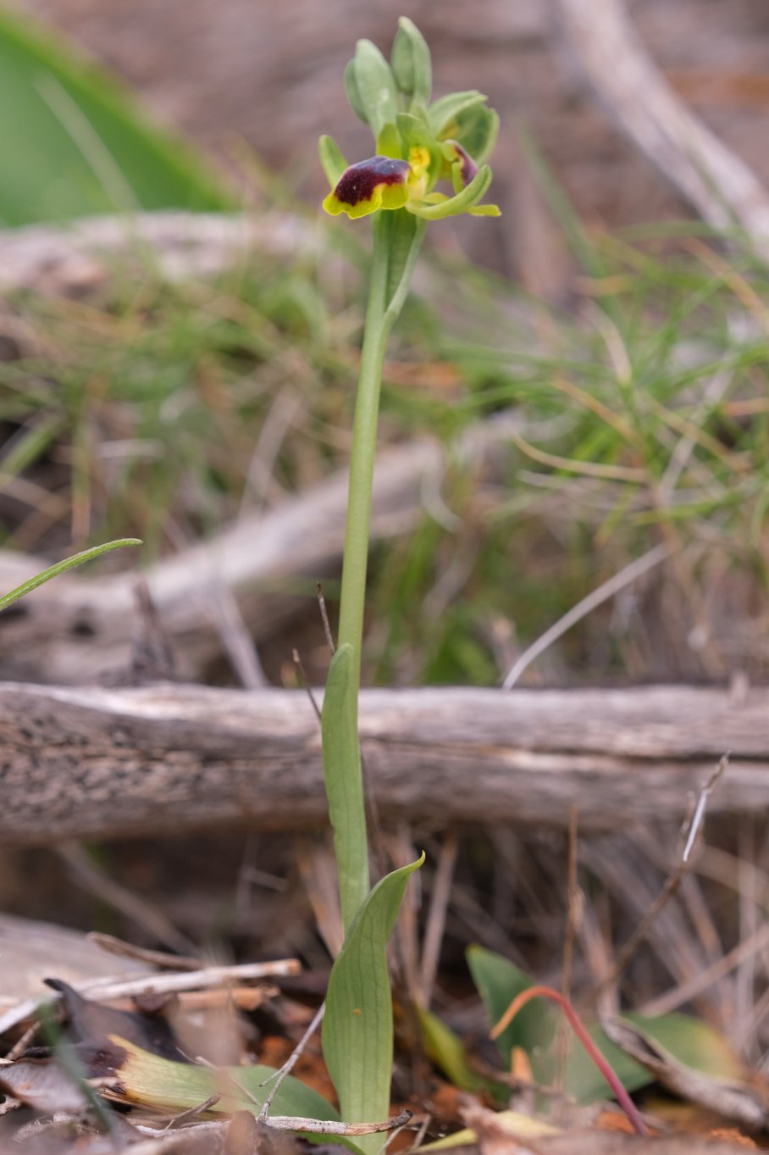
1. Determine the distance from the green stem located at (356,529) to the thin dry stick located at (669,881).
7.5 centimeters.
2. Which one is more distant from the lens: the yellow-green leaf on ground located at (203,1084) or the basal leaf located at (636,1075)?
The basal leaf.
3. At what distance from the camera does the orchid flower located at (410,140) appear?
20.2 centimeters.
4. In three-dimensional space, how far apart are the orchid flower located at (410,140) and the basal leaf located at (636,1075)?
14.6 centimeters.
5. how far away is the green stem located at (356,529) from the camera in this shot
20.2 centimeters.
